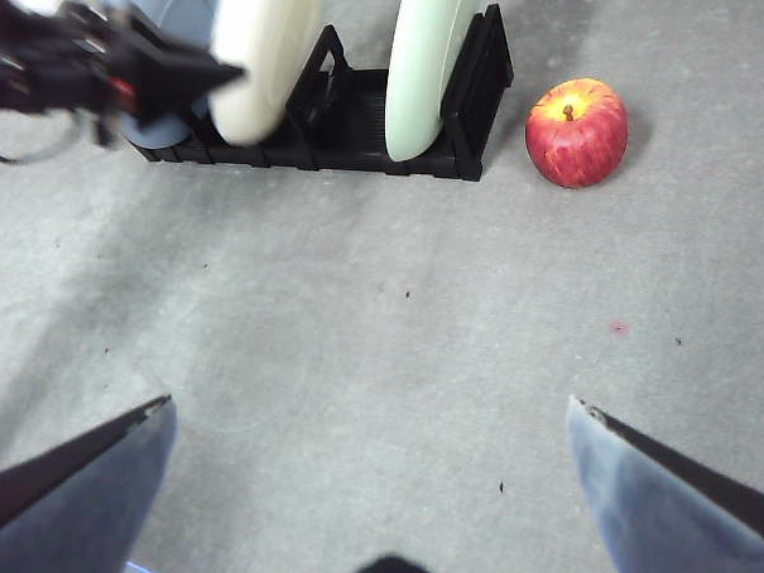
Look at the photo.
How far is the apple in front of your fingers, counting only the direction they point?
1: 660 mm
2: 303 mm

2

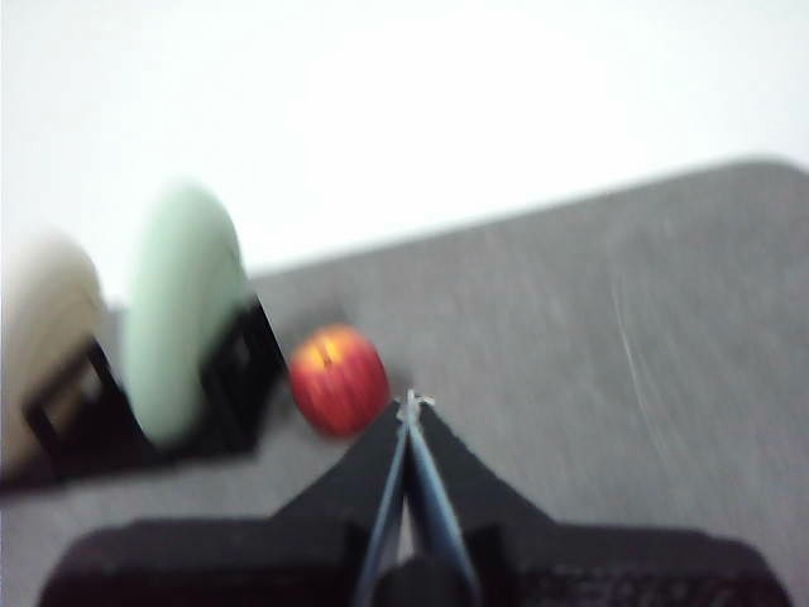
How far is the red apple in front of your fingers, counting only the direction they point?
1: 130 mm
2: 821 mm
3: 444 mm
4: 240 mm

4

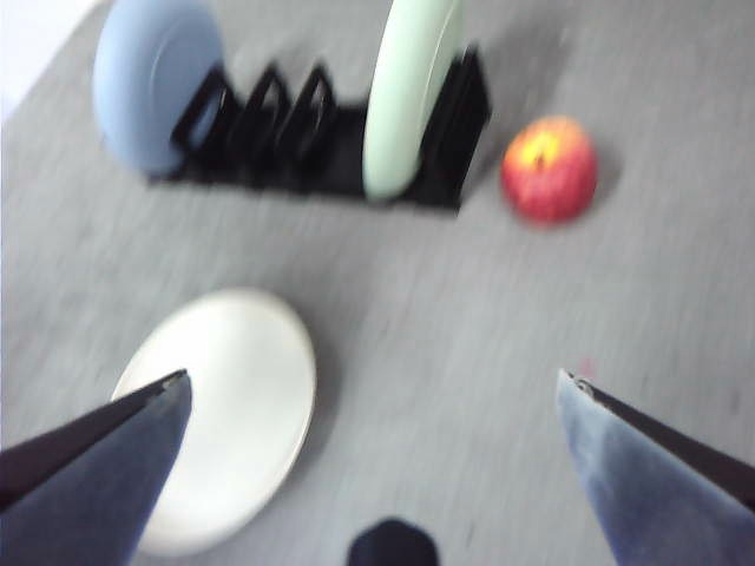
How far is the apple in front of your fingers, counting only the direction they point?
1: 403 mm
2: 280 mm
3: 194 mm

2

